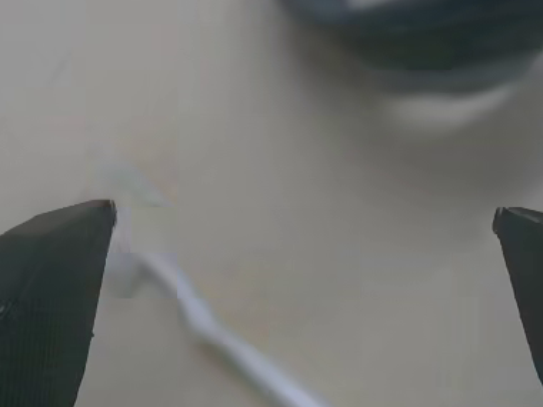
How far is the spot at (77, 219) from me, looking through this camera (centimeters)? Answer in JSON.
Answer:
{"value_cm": 8.6}
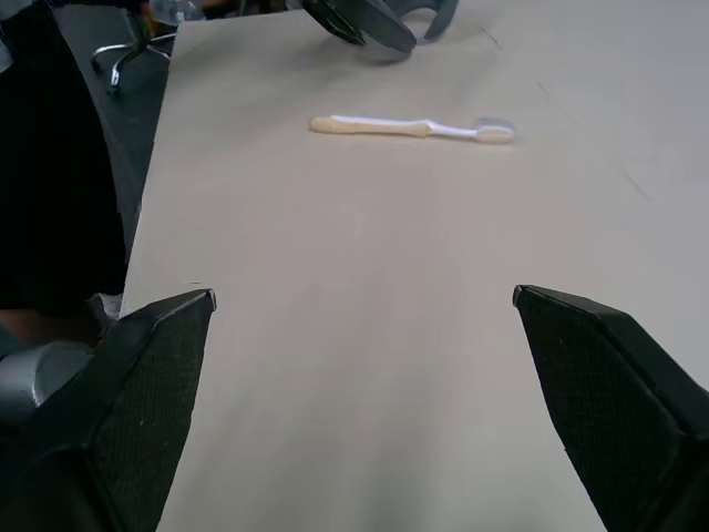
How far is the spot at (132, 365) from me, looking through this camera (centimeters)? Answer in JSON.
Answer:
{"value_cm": 6.4}
